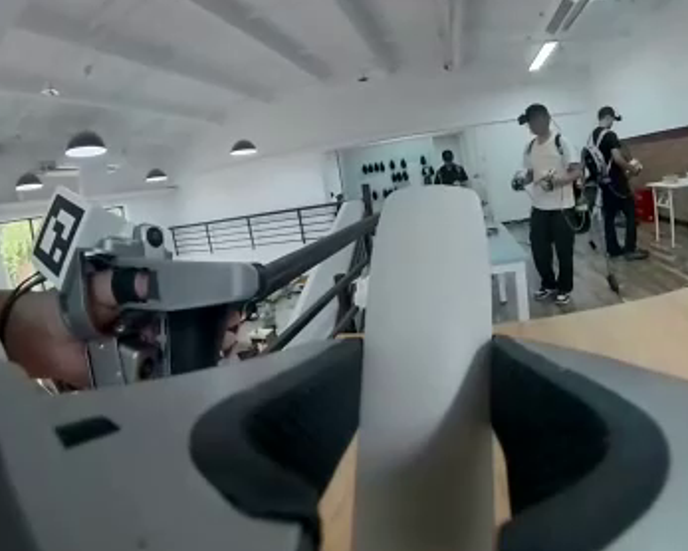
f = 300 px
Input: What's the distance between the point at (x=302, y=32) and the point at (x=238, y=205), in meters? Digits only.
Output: 4.076
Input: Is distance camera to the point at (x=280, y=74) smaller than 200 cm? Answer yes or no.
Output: no
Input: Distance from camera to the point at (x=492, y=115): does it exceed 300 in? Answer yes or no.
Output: no
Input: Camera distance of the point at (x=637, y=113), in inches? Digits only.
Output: 103.4
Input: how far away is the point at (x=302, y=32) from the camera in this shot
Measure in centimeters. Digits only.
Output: 381.3
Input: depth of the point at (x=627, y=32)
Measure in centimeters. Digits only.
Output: 207.4
